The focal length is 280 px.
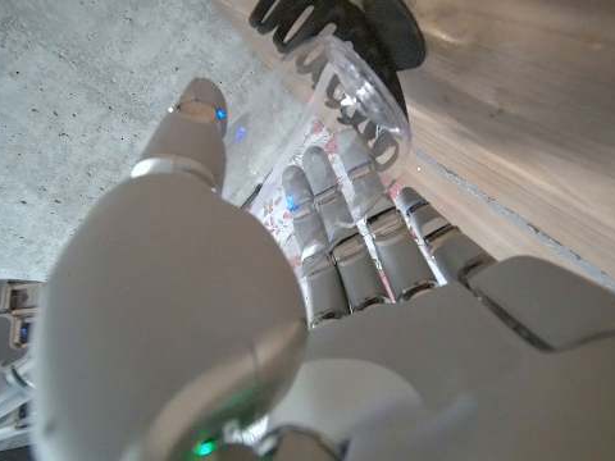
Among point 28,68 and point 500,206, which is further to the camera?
point 28,68

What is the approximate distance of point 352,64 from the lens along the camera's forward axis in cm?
11.8

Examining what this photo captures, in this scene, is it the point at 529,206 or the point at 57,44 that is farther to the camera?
the point at 57,44

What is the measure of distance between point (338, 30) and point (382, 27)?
21 millimetres

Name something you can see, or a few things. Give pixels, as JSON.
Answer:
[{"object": "clear plastic wall", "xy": [354, 95]}]

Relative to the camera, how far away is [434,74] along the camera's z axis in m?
0.15

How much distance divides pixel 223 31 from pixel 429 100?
0.67 metres

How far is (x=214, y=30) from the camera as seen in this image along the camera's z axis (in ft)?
2.23

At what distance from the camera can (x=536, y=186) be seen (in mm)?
157

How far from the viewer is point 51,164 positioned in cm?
68.0

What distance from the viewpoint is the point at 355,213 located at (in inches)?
4.93

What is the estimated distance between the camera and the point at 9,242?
725 millimetres

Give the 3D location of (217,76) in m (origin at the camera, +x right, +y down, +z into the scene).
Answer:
(-0.220, -0.350, 0.732)

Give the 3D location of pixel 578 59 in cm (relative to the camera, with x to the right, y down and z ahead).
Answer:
(8.3, -4.8, 8.3)

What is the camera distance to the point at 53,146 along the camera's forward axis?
66.3 cm

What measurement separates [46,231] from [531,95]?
3.178ft

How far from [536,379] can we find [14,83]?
33.32 inches

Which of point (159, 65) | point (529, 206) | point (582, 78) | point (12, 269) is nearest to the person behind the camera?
point (582, 78)
